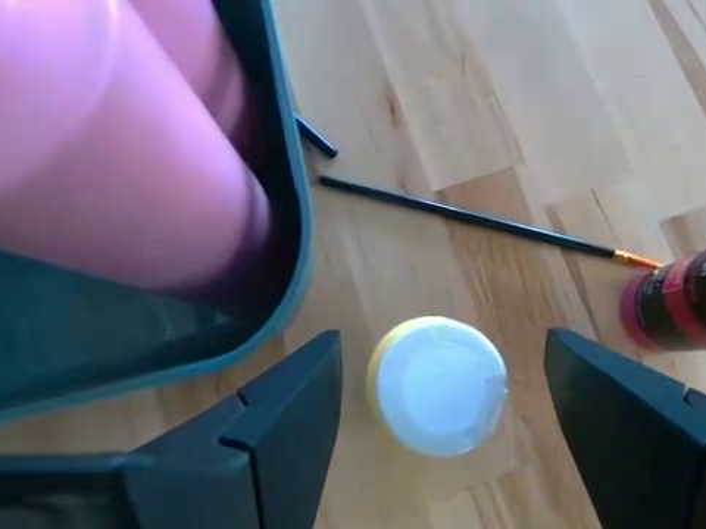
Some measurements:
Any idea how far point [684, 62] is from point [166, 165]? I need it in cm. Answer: 23.7cm
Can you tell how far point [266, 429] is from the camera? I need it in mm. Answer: 64mm
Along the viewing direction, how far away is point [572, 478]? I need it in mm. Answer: 177mm
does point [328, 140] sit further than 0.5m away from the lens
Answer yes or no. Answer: No
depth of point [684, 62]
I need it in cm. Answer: 20.8cm
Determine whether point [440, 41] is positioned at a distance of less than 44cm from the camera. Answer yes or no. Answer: Yes
